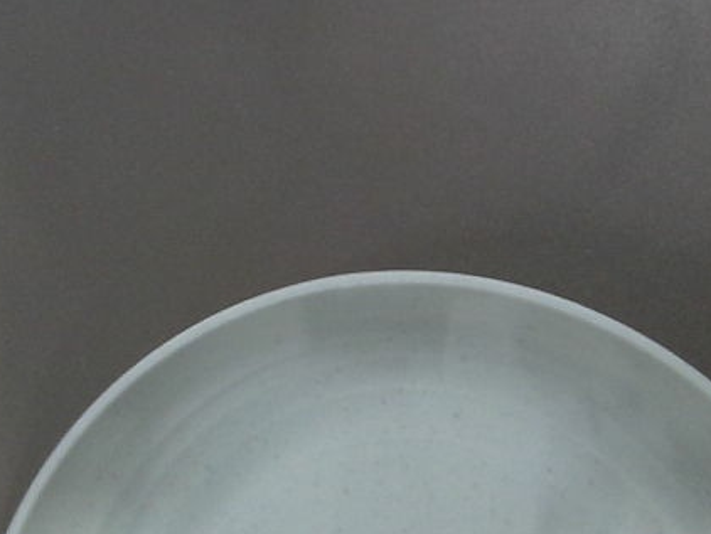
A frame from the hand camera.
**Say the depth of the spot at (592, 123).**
Roughly 200 mm

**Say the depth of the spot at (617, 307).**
Roughly 195 mm

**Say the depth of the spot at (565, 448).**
Roughly 190 mm

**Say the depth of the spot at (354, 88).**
Roughly 209 mm

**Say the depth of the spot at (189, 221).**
Roughly 211 mm

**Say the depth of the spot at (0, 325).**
Roughly 215 mm

